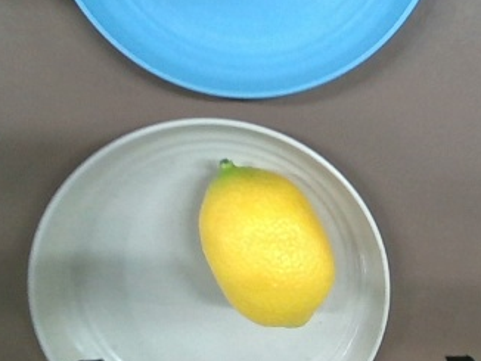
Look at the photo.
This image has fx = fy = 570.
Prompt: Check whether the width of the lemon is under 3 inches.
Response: yep

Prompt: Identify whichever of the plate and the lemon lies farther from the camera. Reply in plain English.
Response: Of the plate and the lemon, the more remote from the camera is the plate.

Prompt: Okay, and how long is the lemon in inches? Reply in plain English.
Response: From one end to the other, the lemon is roughly 3.6 inches.

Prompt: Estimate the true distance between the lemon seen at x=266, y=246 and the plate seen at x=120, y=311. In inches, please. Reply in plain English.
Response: The vector from the lemon to the plate has a length of 4.7 inches.

